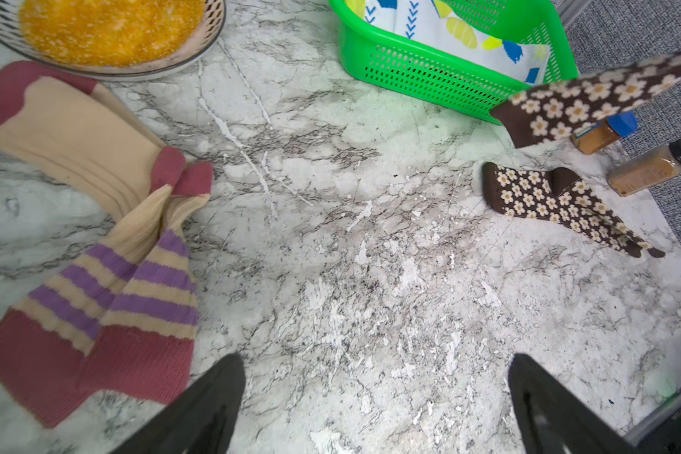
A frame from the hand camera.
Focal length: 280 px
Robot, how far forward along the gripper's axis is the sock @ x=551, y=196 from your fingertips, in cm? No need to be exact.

33cm

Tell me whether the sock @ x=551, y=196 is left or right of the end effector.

Right

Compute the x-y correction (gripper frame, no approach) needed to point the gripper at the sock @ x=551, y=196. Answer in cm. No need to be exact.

Right 28cm; down 9cm

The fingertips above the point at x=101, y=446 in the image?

Yes

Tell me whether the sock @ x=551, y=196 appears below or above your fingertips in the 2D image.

Above

